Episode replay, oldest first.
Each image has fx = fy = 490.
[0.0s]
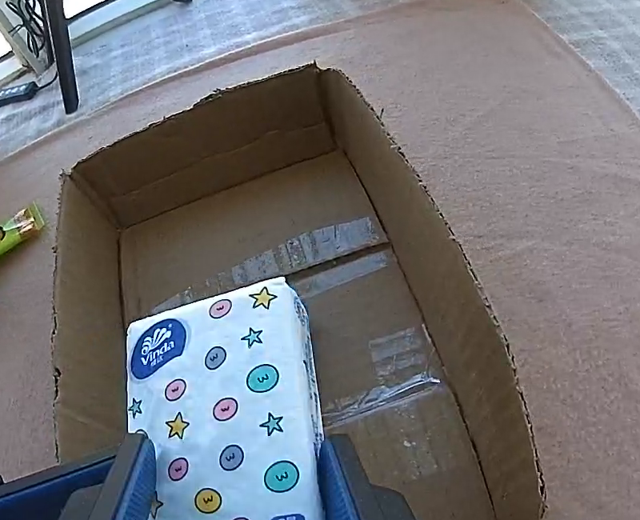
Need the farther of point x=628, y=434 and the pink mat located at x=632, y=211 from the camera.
The pink mat located at x=632, y=211.
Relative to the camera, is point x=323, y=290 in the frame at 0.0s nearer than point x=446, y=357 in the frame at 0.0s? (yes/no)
No.
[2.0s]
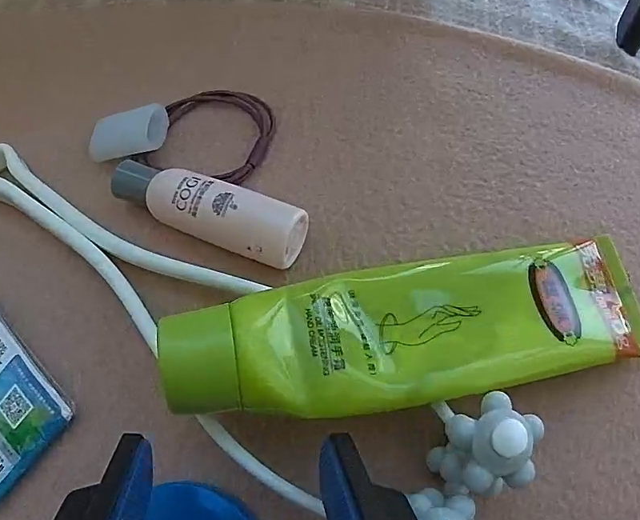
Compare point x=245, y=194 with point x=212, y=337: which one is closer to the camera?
Point x=212, y=337.
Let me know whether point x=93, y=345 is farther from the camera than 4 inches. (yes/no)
Yes.
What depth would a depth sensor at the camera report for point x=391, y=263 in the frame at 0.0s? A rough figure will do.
10 inches.
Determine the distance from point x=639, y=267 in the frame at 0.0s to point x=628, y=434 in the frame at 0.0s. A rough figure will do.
4 inches.
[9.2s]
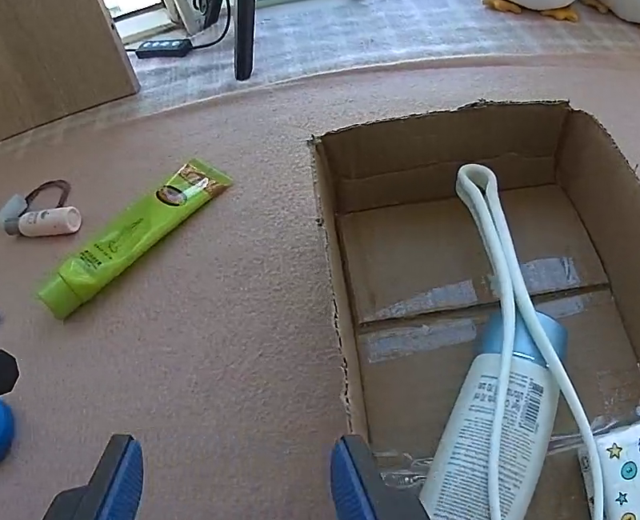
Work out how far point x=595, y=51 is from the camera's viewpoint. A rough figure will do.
16 inches.
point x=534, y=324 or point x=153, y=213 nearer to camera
Point x=534, y=324.
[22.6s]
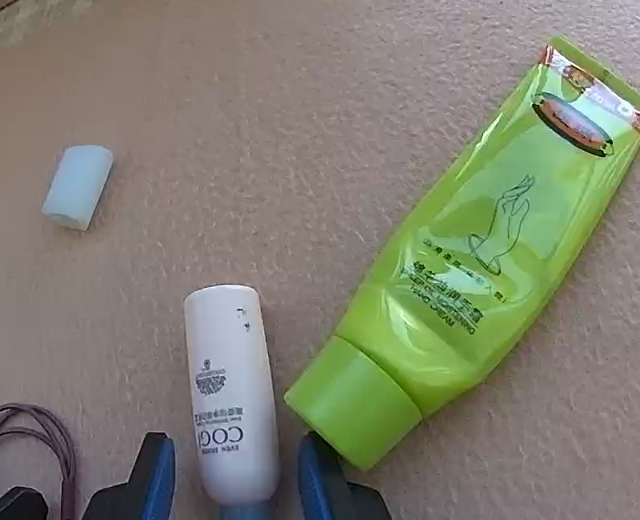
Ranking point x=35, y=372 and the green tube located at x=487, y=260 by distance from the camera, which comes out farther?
Point x=35, y=372.
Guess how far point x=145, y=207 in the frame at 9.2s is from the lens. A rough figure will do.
13 inches.
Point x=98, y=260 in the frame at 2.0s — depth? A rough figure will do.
6 inches.
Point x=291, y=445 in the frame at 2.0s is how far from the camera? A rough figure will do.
6 inches.
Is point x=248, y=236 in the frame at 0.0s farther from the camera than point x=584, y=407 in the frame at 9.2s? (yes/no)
Yes.
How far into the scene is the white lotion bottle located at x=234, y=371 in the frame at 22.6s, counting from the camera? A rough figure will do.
5 inches.
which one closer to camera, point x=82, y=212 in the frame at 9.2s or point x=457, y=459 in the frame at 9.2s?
Point x=457, y=459 in the frame at 9.2s.
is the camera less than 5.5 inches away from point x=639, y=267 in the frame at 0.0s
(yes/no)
No.
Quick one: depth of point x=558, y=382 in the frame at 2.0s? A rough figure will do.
6 inches.
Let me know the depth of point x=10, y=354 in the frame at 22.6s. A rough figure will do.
6 inches.
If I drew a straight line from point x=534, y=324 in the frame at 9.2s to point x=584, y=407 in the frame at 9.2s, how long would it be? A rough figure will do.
2 inches.
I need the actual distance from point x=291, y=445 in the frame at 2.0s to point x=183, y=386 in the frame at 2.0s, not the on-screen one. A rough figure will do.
2 inches.
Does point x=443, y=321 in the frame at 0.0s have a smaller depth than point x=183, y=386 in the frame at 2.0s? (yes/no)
No.
